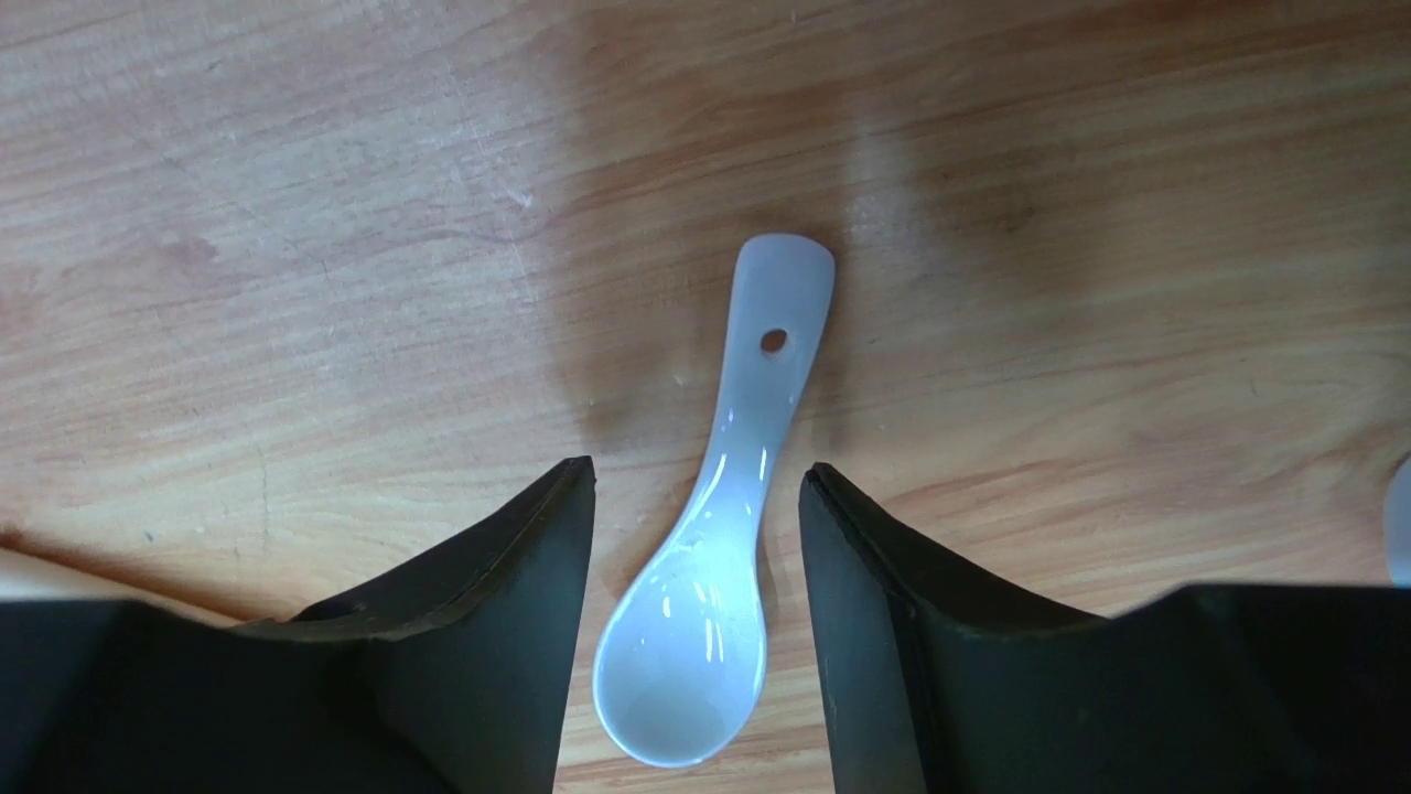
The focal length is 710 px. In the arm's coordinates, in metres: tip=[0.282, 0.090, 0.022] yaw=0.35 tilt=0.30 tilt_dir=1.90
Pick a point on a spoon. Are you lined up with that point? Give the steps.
Spoon: pixel (715, 571)
Spot straight below the gripper: (693, 451)
Error right in the picture ~ 0.005 m
Error up in the picture ~ -0.031 m
Picture right, in the arm's axes = (cos(yaw), sin(yaw)) = (cos(0.35), sin(0.35)) = (0.939, 0.343)
Picture up, in the arm's axes = (-sin(yaw), cos(yaw)) = (-0.343, 0.939)
Move = error right * picture right + error up * picture up = 0.005 * (0.939, 0.343) + (-0.031) * (-0.343, 0.939) = (0.015, -0.027) m
Target = tip + move = (0.282, 0.090) + (0.015, -0.027) = (0.297, 0.063) m
Length of the move = sqrt(0.015**2 + (-0.027)**2) = 0.031 m
Lined up (within 0.02 m)? 0.031 >= 0.02, so no
